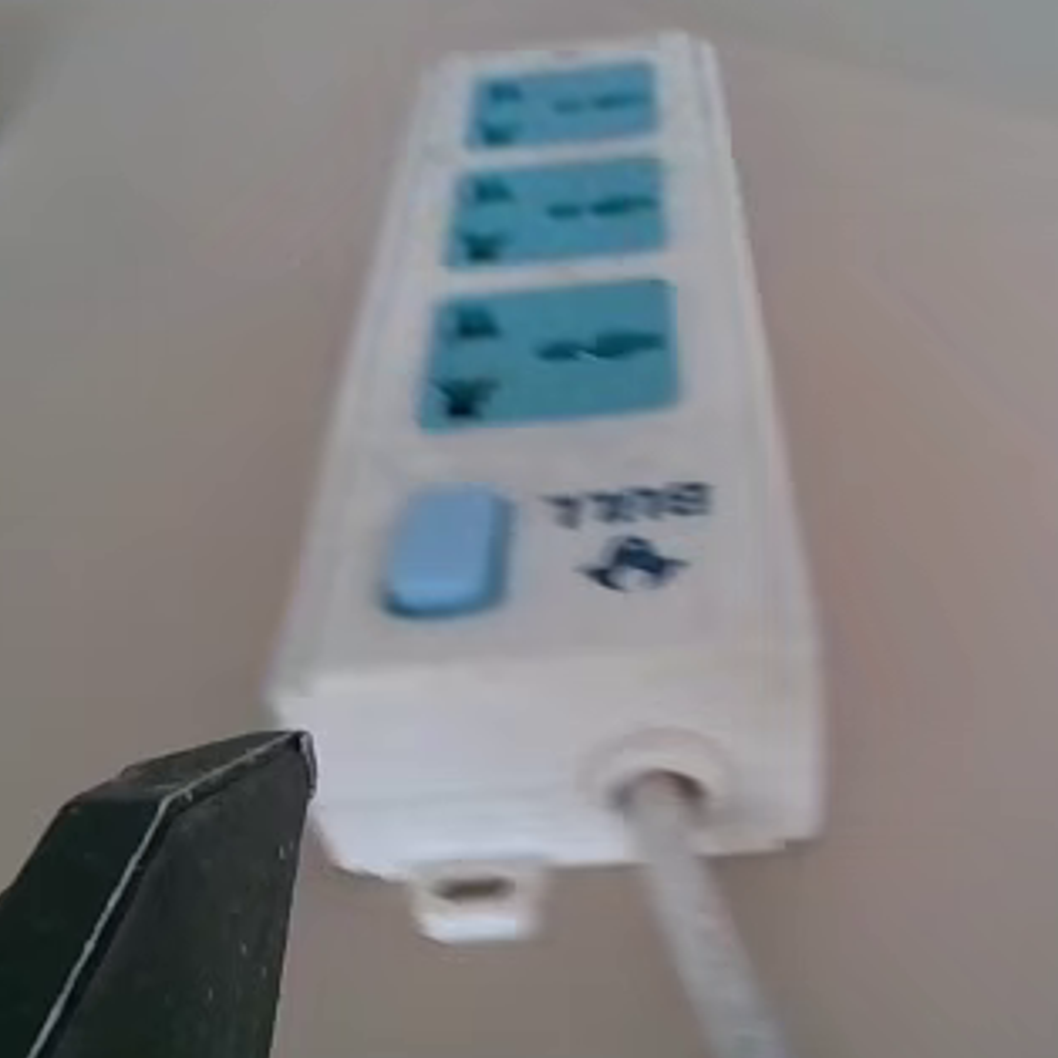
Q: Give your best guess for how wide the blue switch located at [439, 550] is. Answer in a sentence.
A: It measures about 1.5 centimeters.
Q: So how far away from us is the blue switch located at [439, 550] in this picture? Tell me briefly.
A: Looks like 16.6 centimeters.
